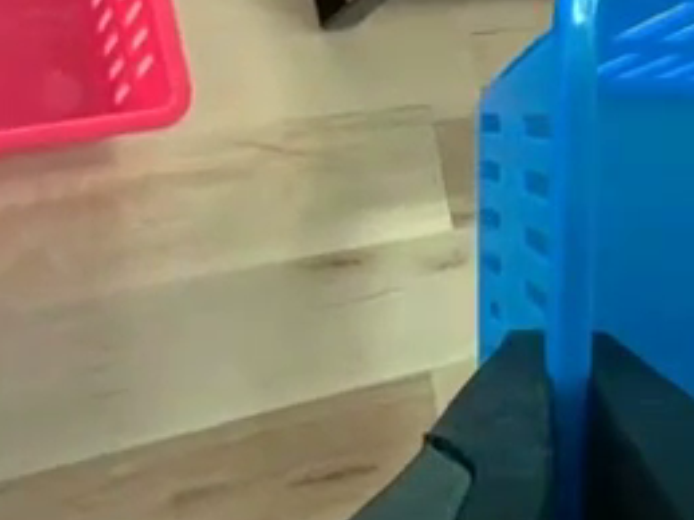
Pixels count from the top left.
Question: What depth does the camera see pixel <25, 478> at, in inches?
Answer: I'd estimate 10.0 inches.

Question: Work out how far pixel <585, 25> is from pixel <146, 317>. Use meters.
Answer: Looks like 0.205 meters.

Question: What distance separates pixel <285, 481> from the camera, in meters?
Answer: About 0.274 meters.

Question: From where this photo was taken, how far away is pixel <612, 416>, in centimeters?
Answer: The camera is 7.9 centimeters from pixel <612, 416>.

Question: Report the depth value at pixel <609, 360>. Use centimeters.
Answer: Somewhere near 9.2 centimeters.

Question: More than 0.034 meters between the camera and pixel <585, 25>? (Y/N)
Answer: Y

